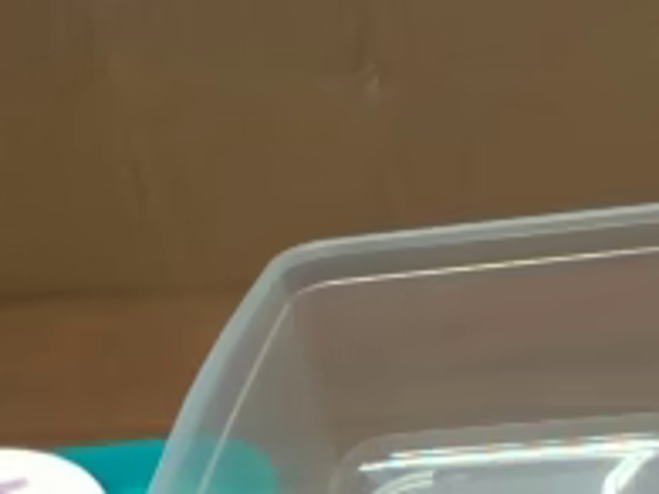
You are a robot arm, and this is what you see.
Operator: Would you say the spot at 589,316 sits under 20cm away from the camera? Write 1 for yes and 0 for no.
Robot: 0
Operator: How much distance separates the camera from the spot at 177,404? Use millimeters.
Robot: That's 554mm.
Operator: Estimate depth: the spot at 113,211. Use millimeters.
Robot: Roughly 679mm from the viewpoint.
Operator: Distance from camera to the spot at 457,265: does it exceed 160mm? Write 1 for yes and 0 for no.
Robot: 1
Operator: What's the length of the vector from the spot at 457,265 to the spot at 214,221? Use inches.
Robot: Looks like 11.1in.
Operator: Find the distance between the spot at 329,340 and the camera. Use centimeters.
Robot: Around 42.3cm.
